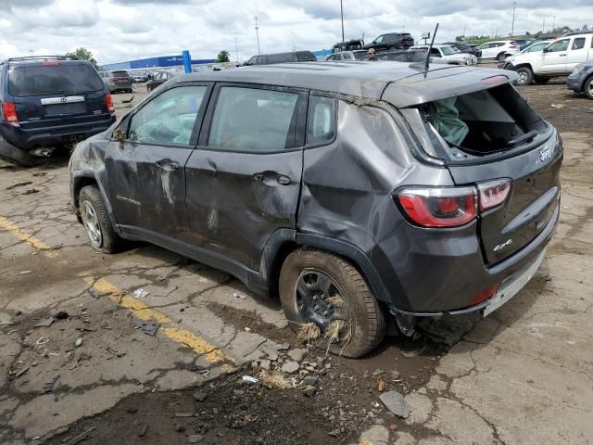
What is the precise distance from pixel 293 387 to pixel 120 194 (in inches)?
95.2

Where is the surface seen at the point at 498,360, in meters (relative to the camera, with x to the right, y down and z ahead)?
(1.23, 0.84, 3.02)

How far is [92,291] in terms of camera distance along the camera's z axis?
418 centimetres

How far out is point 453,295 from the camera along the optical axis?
258 cm

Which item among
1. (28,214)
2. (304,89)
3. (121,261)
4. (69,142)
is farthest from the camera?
(69,142)

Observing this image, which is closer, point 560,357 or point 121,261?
point 560,357

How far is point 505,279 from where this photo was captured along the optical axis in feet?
9.07

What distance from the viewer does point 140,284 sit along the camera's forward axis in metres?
4.29

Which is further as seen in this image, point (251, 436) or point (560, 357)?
point (560, 357)

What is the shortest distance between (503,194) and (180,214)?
7.45 ft

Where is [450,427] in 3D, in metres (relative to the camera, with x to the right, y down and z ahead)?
(0.78, 1.04, 2.51)

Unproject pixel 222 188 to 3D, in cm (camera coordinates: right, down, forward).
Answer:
(-49, -23, 332)

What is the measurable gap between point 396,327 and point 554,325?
3.84 ft

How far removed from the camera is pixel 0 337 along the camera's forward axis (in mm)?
3555

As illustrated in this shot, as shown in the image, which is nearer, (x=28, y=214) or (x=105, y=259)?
(x=105, y=259)

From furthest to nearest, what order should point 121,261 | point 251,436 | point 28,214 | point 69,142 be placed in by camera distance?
point 69,142 > point 28,214 > point 121,261 > point 251,436

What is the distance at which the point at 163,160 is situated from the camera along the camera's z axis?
12.3 ft

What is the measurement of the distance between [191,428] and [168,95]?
255cm

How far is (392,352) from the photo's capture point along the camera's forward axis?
3.12 meters

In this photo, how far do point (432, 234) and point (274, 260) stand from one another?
1090mm

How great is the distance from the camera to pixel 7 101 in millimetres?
8242

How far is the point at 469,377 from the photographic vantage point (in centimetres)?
288

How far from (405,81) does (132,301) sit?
105 inches
